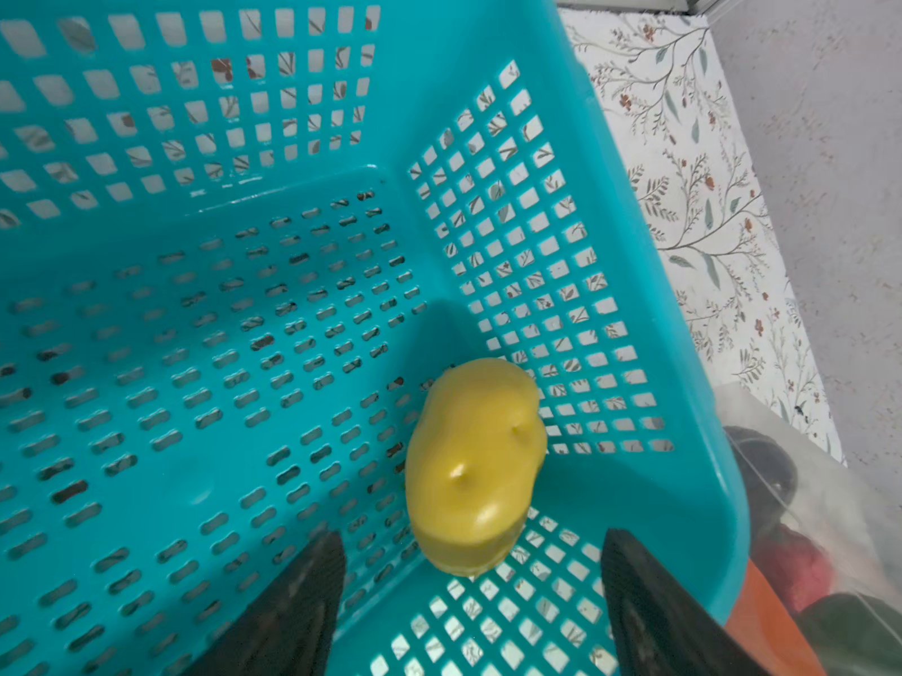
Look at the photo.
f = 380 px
In this photo, the way the basket @ column 626, row 193 must go, left or right, to reach the yellow potato @ column 474, row 468 is left.
For the yellow potato @ column 474, row 468 versus the basket @ column 626, row 193 in the camera frame, the vertical direction is down.
